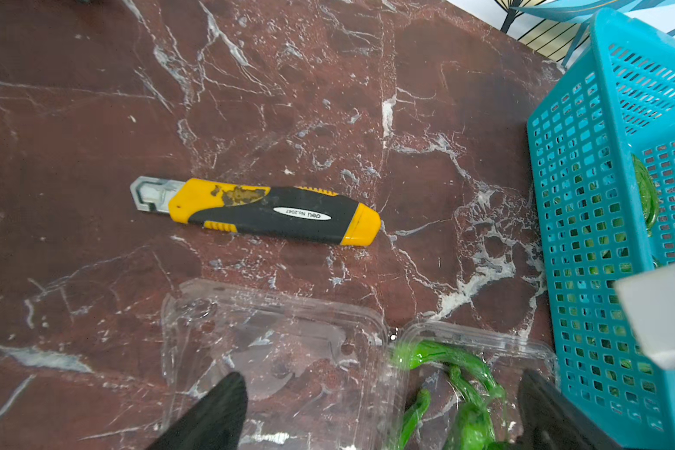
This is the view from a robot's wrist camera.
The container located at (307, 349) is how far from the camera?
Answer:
20.3cm
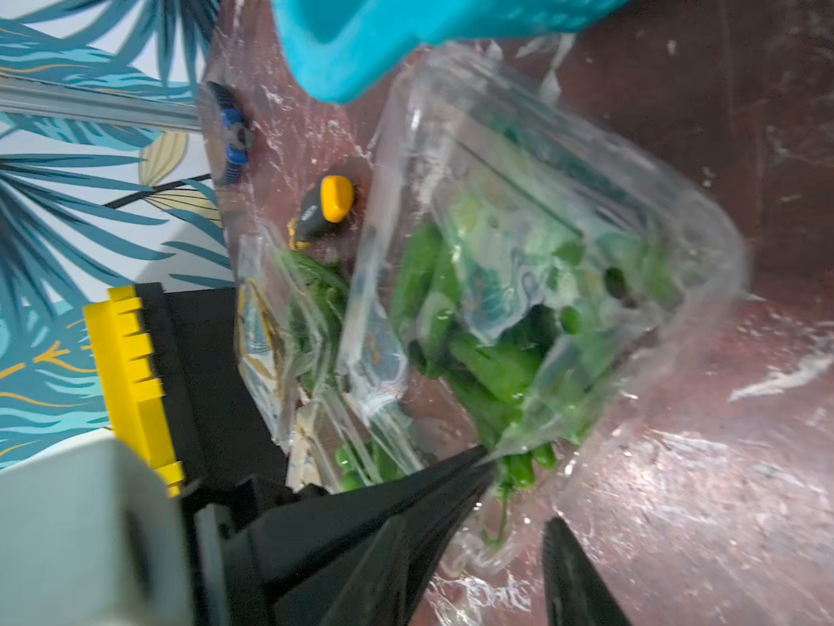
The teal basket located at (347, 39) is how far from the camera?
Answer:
8.8cm
